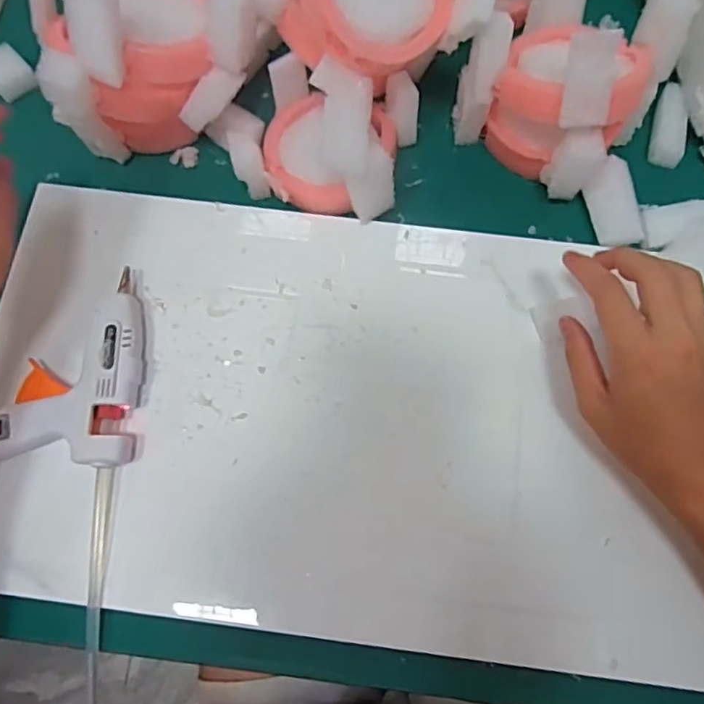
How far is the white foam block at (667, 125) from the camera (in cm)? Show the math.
Edge pixels: (677, 83), (663, 167)
True span ≈ 6.8 cm
Span in the image = √((677 - 663)² + (167 - 83)²) = 85 px
Focal length ≈ 580 px
Depth = focal length · true span / span in the image = 580 · 6.8 / 85 = 46.4 cm
